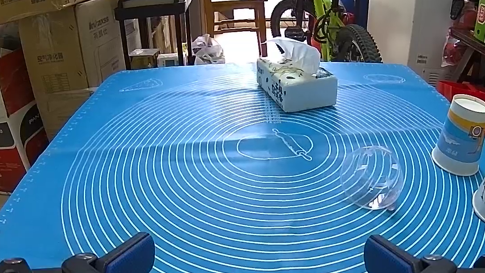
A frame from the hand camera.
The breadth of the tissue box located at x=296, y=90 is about 66 millimeters.
